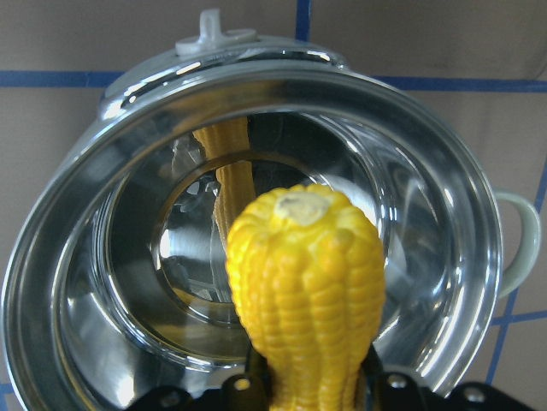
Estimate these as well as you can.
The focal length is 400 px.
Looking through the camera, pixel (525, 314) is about 16.8 inches away.
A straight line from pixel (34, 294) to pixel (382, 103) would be 6.3 inches long.
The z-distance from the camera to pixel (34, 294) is 5.9 inches.
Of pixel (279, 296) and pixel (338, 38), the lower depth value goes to pixel (279, 296).
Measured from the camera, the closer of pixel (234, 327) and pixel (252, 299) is pixel (252, 299).
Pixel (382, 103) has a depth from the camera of 6.7 inches.
